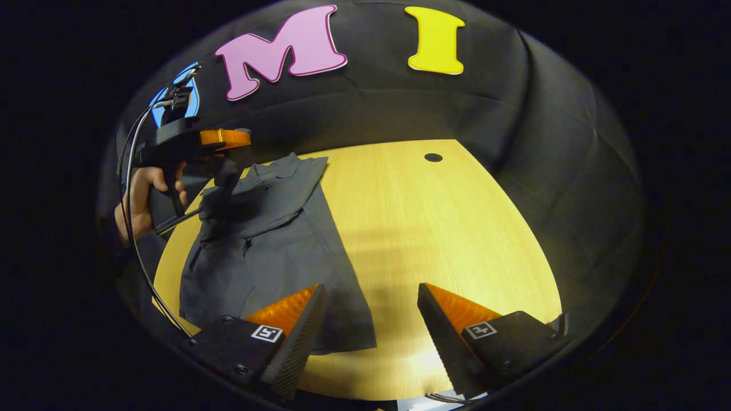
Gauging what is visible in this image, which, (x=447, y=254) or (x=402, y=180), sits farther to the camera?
(x=402, y=180)

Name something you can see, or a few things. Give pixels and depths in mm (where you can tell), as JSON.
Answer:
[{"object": "wooden table", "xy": [433, 228], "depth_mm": 323}, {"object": "dark grey shirt", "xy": [269, 245], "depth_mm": 333}, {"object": "tabletop", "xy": [433, 157], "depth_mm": 498}, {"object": "cable", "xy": [138, 256]}]

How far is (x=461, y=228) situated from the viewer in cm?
31.2

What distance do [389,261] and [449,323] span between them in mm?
215

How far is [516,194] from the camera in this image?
1.534 ft

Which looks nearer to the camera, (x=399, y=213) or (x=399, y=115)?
(x=399, y=213)

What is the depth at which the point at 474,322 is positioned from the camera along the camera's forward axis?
0.232 feet

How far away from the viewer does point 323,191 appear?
455 mm

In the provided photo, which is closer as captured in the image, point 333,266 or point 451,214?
point 333,266

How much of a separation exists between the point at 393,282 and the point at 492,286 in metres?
0.165

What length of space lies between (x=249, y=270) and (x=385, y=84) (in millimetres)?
586

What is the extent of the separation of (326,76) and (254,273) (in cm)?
53.4

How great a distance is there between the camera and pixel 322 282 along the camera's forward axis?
27.1 cm

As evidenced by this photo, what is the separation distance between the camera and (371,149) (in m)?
0.578

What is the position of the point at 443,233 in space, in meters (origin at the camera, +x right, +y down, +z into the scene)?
(0.140, 0.049, 0.311)

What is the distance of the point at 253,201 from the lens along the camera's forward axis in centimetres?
45.8

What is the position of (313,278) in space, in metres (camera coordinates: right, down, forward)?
(-0.089, 0.129, 0.277)

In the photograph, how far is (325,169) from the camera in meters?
0.529
